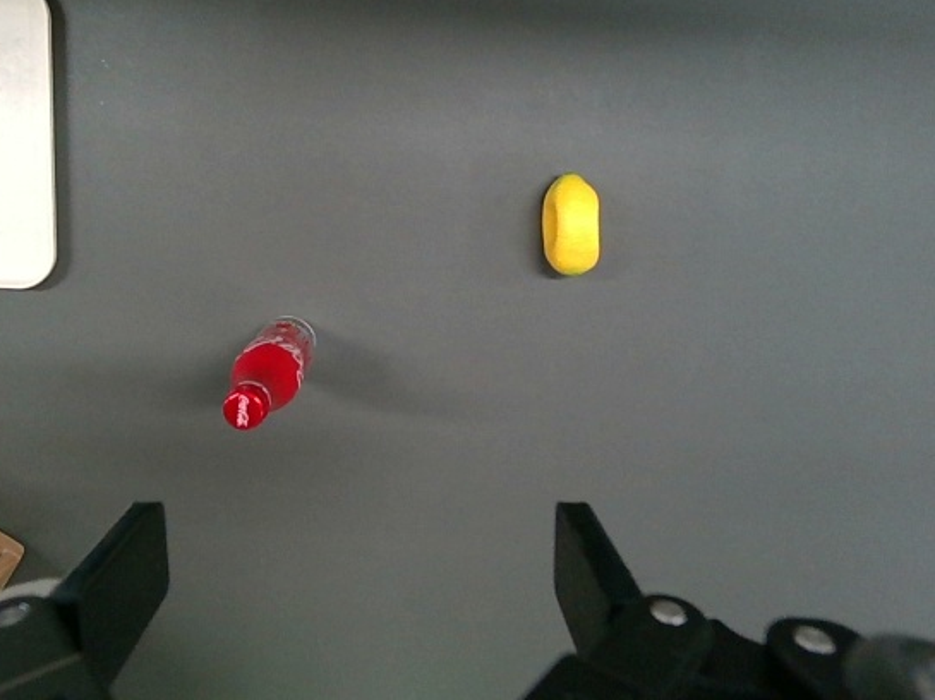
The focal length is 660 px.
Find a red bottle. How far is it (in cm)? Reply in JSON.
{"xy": [273, 364], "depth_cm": 47.8}
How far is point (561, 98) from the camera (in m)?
0.582
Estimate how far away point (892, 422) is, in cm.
63.0
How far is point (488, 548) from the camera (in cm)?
64.5
